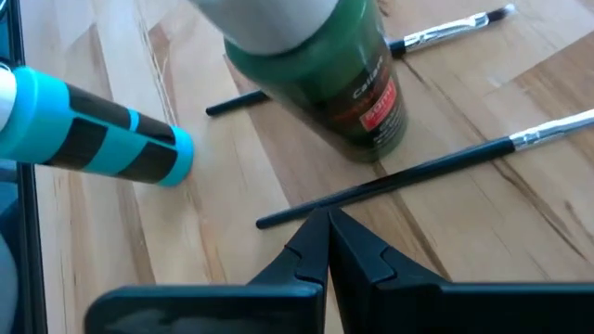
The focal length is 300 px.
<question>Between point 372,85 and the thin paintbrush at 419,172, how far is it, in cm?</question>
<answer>5.4 cm.</answer>
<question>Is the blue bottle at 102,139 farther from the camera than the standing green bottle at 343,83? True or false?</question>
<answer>True.</answer>
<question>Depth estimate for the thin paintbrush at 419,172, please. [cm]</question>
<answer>11.4 cm.</answer>
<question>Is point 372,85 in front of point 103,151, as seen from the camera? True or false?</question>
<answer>True.</answer>
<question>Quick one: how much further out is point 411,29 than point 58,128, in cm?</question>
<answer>2.1 cm.</answer>
